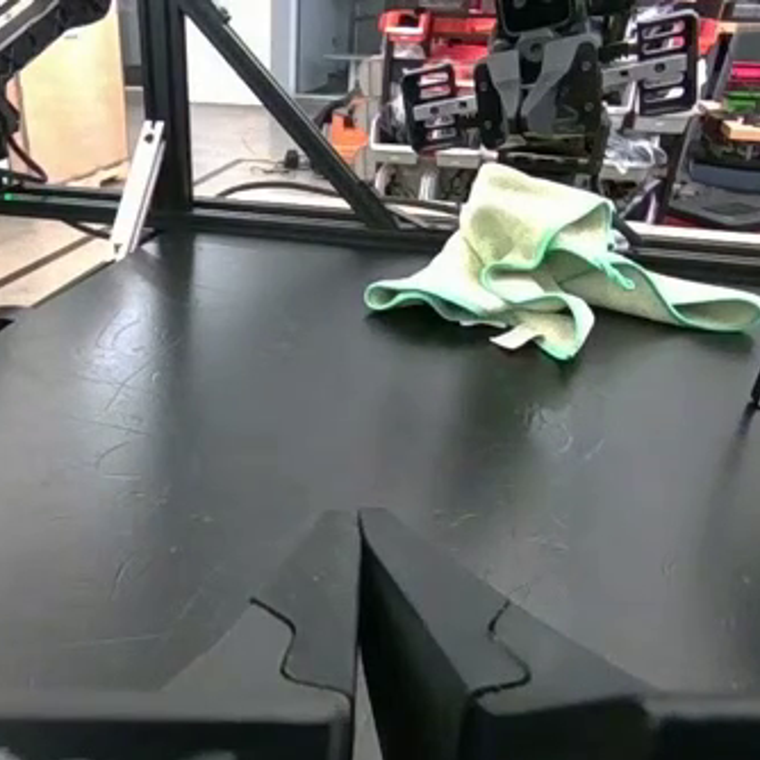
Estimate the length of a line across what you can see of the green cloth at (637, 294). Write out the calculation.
True size ≈ 22.8 cm
Opposite edges: (448, 241), (752, 327)
Size in the image = √((752 - 448)² + (327 - 241)²) = 316 px
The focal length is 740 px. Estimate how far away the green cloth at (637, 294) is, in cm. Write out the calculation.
Distance from the camera = focal length × true size / size in the image = 740 × 22.8 / 316 = 53.4 cm
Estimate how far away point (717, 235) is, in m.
0.68
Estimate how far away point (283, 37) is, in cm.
479.4
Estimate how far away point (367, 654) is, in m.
0.09
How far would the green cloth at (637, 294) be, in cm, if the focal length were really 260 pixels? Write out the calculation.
Distance from the camera = focal length × true size / size in the image = 260 × 22.8 / 316 = 18.8 cm
